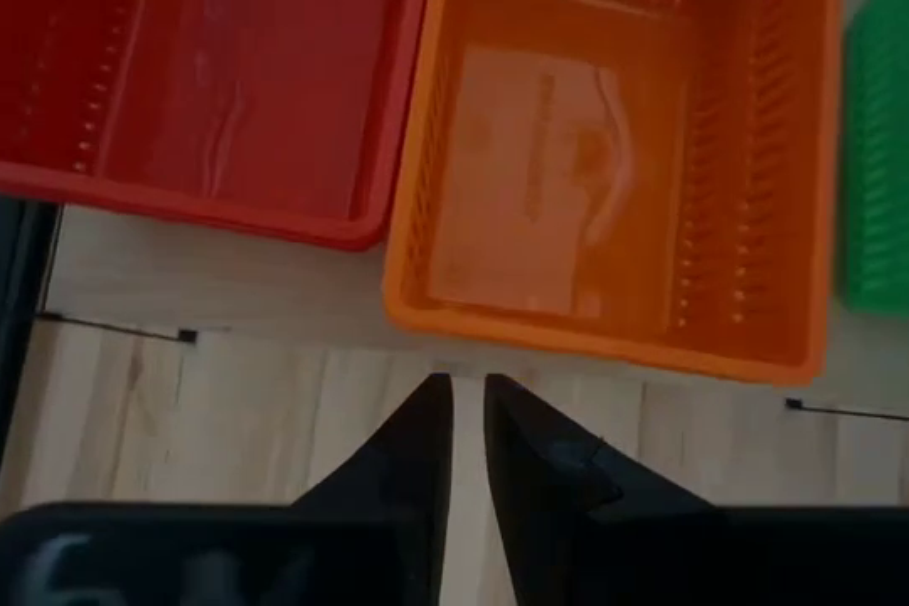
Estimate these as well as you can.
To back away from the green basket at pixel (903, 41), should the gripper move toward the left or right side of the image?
left

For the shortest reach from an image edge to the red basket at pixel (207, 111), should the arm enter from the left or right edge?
left

